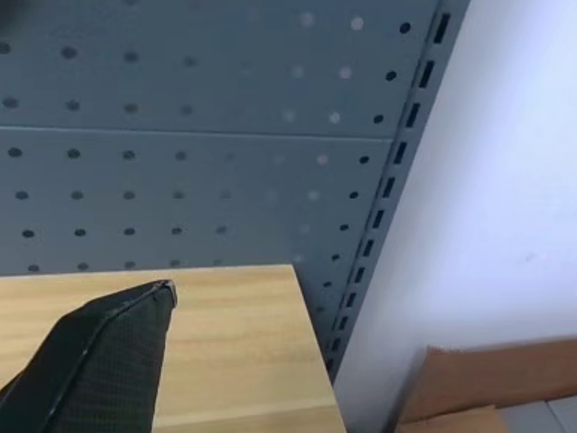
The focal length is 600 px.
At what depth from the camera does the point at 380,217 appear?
0.37m

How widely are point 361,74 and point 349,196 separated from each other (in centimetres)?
8.2

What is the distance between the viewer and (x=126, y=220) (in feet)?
1.07

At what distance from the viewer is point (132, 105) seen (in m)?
0.28

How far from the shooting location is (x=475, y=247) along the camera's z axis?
45.9 cm

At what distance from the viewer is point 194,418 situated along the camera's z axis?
28.6 cm

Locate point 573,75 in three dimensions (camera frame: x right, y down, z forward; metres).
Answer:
(0.175, -0.086, 0.358)

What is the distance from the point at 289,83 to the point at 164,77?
58 millimetres

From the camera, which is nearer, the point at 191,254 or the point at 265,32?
the point at 265,32

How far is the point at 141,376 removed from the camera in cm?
8.9

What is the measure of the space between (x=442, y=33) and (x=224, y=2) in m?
0.11

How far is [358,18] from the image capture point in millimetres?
272

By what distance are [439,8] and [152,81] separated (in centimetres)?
13.6

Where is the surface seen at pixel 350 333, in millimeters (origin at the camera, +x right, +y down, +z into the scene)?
(52, 96, 481)

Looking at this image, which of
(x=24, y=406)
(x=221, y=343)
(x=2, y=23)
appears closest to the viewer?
(x=24, y=406)

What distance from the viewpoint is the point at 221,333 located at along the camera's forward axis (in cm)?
33.2

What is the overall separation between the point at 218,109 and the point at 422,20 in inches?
4.13

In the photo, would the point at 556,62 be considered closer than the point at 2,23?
No

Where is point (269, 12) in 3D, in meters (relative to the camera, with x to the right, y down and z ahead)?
(-0.008, -0.087, 0.260)

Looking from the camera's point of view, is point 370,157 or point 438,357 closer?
point 370,157

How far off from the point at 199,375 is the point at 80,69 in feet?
0.52

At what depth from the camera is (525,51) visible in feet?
1.07

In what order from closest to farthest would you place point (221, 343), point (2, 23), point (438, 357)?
1. point (2, 23)
2. point (221, 343)
3. point (438, 357)
